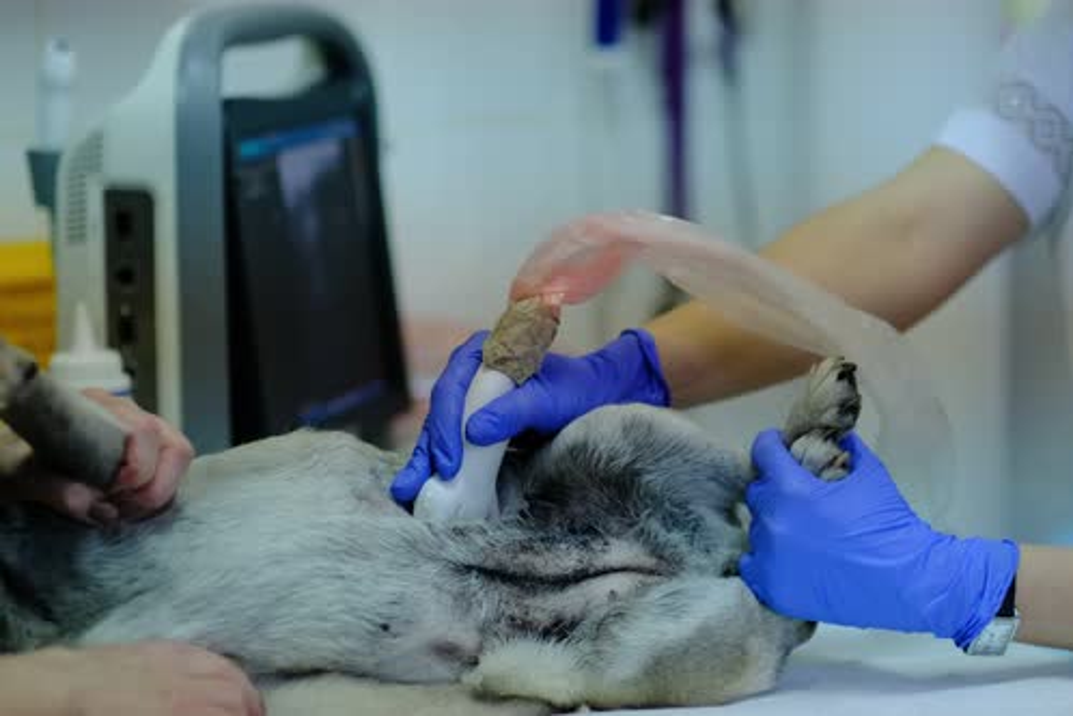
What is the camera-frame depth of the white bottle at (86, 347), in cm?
198.0
